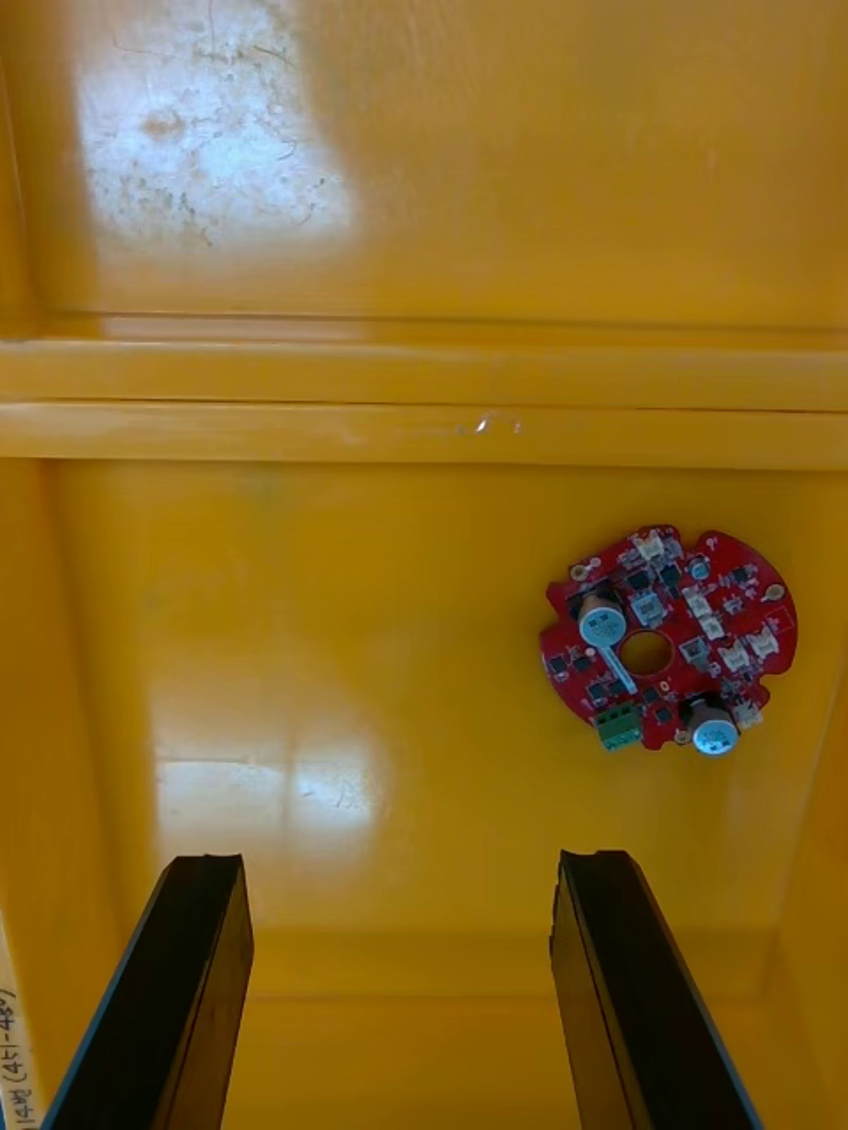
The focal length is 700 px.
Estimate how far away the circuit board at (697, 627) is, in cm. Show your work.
Physical size ≈ 9.1 cm
Endpoints: (545, 662), (793, 606)
Size in pixels = √((793 − 545)² + (662 − 606)²) = 254 px
Depth = focal length × physical size ÷ size in pixels = 700 × 9.1 ÷ 254 = 25.1 cm
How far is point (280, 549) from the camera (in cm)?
25.6
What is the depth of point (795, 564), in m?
0.257
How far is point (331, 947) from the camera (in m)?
0.318
